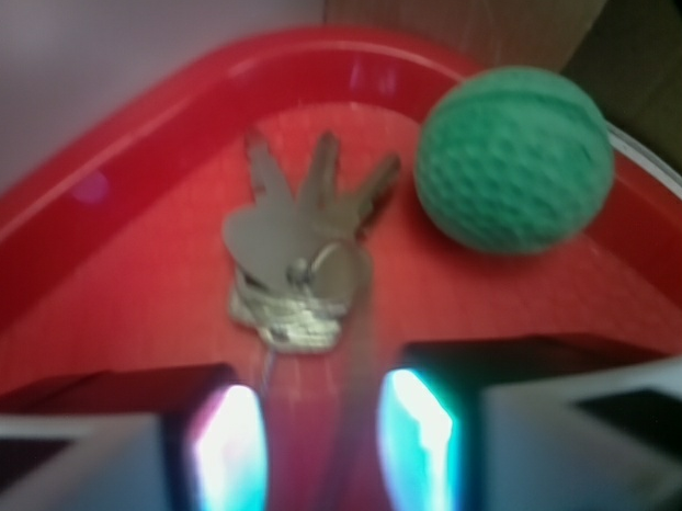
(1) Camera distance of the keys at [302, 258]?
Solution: Approximately 81 millimetres.
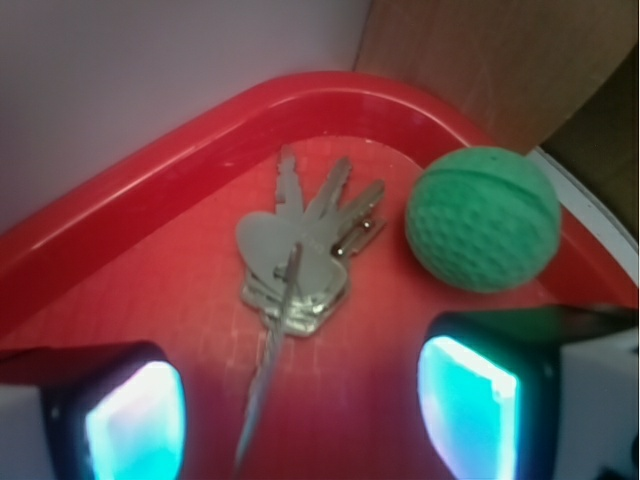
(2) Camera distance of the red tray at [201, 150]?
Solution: Approximately 102 millimetres.
